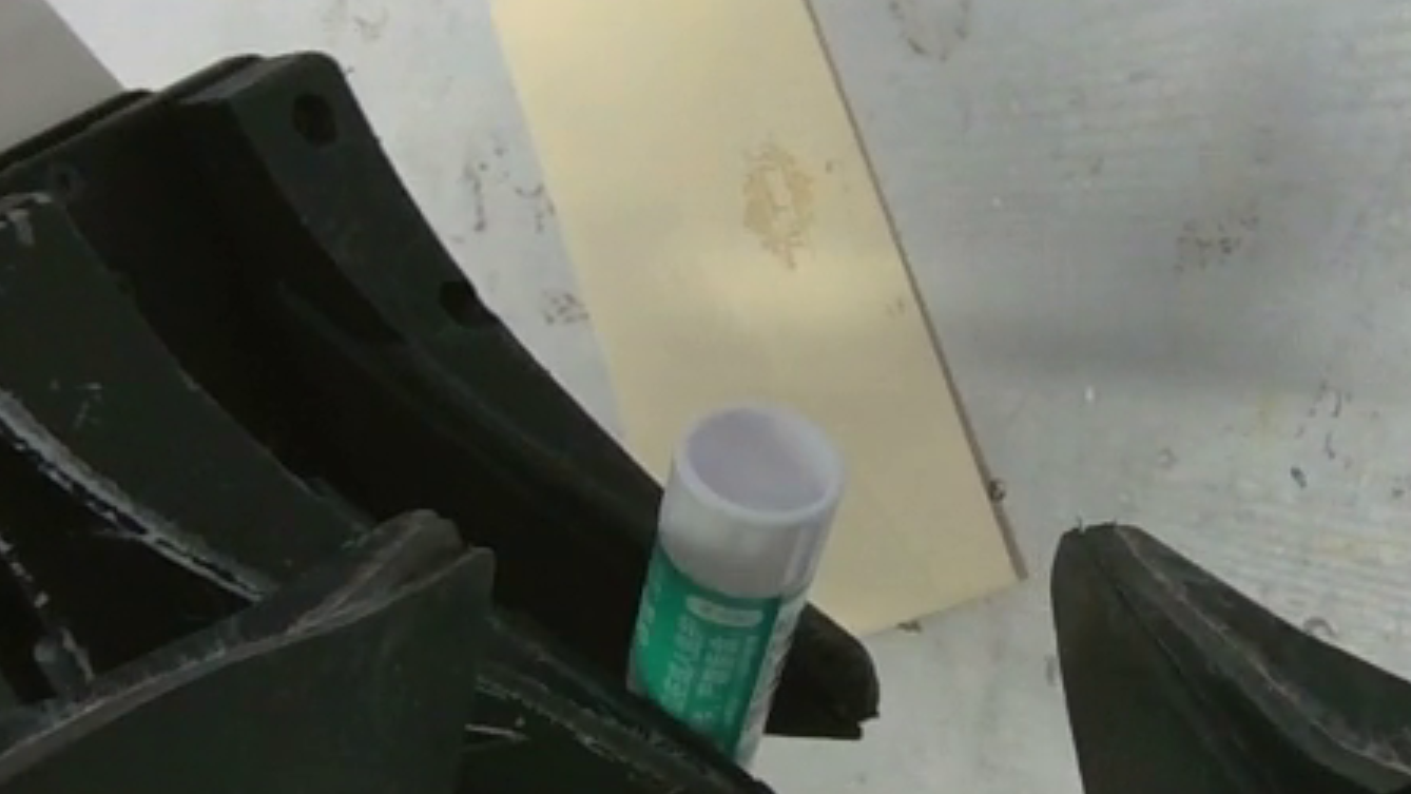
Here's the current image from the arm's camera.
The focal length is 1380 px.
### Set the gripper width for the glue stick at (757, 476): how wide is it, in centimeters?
I'd say 2 centimeters.

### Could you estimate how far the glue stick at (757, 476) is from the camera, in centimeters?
Its depth is about 15 centimeters.

